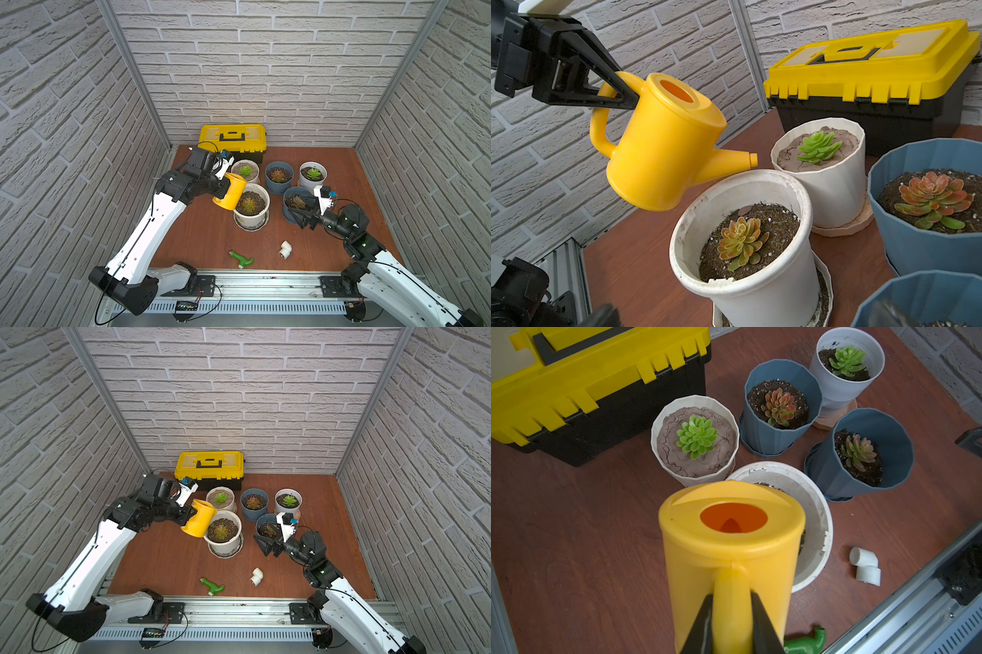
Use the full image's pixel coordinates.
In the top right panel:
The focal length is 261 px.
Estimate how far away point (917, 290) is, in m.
0.203
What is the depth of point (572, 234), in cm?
70.3
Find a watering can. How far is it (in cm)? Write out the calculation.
Position in the image: (665, 146)
Edges: (609, 158), (715, 104)
Apparent span = sqrt((715 - 609)**2 + (158 - 104)**2) = 119 px
True span ~ 13.0 cm
Depth = focal length * true span / apparent span = 261 * 13.0 / 119 = 28.5 cm
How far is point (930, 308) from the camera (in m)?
0.209
